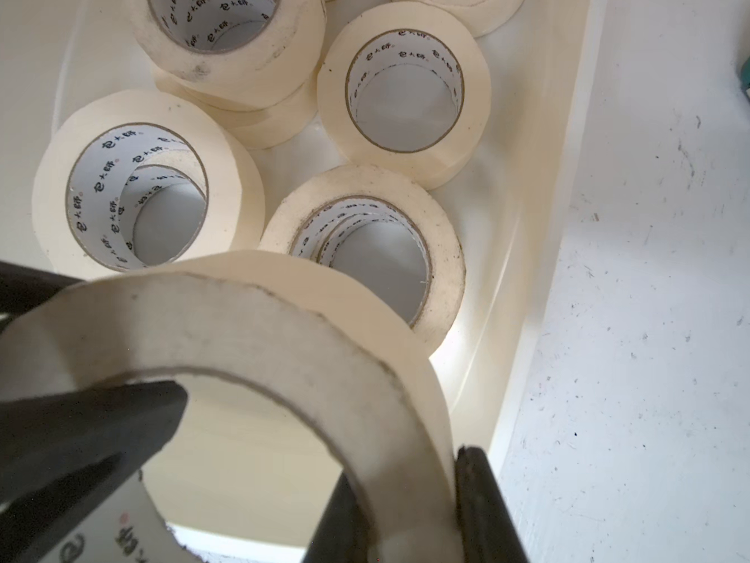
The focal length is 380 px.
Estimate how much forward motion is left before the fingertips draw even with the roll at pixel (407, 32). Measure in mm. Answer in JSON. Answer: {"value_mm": 236}
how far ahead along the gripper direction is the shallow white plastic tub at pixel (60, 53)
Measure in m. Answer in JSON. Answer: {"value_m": 0.216}
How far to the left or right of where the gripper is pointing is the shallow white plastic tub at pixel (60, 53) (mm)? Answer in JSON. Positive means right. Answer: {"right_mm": -232}
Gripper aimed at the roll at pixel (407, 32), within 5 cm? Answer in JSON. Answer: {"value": false}
